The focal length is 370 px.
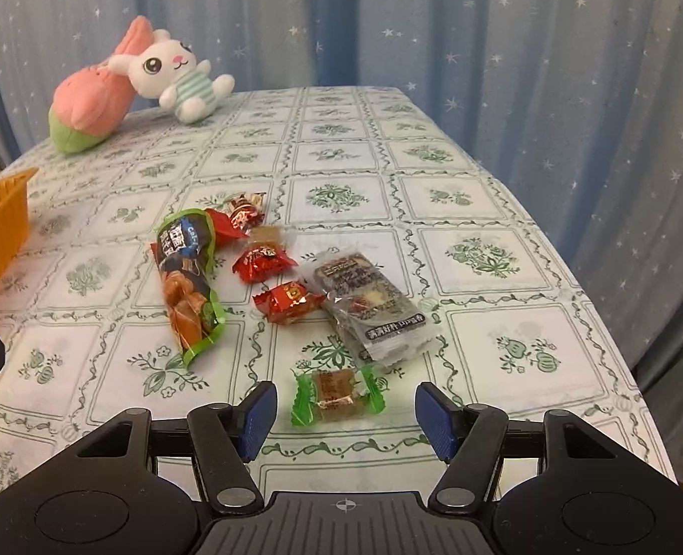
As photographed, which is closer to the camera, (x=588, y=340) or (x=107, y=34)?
(x=588, y=340)

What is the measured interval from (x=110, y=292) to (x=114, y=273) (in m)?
0.022

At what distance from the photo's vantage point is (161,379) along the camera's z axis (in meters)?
0.181

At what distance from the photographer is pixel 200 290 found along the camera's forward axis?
0.645ft

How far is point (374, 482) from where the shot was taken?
0.466 ft

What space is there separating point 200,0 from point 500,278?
83.4 cm

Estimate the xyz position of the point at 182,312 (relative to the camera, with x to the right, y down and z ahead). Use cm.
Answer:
(-8.5, 1.8, 18.9)

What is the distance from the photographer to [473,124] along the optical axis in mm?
741

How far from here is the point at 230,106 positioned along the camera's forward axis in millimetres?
566

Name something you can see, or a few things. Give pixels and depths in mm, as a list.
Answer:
- pink plush (91, 99): 400 mm
- white rabbit plush (176, 74): 463 mm
- green-wrapped candy (339, 397): 160 mm
- long green-edged packet (189, 279): 197 mm
- grey-black packet (372, 304): 194 mm

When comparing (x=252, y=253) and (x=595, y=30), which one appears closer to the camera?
(x=252, y=253)

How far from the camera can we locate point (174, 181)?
1.158 ft

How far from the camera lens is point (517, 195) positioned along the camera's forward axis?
2.592 feet

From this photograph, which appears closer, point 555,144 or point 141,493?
point 141,493

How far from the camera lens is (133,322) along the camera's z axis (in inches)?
8.36

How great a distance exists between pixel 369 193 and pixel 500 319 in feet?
0.548

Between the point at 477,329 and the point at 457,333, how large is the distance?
1.3 cm

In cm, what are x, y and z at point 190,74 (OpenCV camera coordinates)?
(-23.0, -31.4, 47.9)
